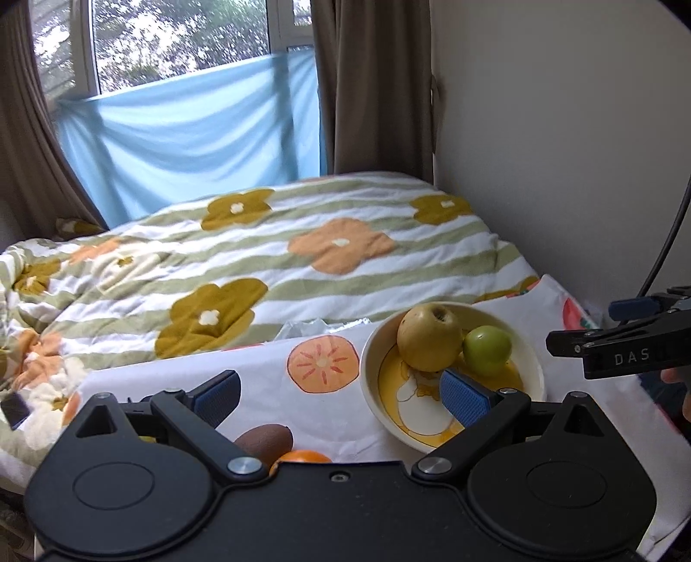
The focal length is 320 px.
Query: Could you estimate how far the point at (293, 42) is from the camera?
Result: 110.8 centimeters
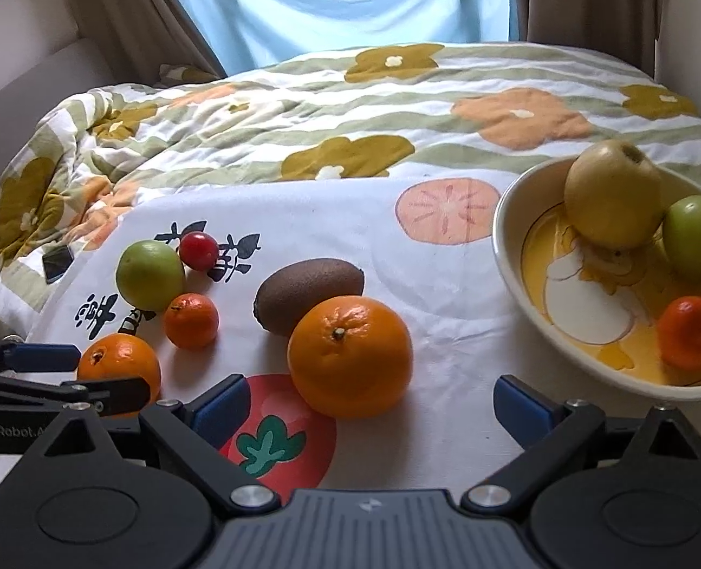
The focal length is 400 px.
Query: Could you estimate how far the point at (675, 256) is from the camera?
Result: 18.7 centimeters
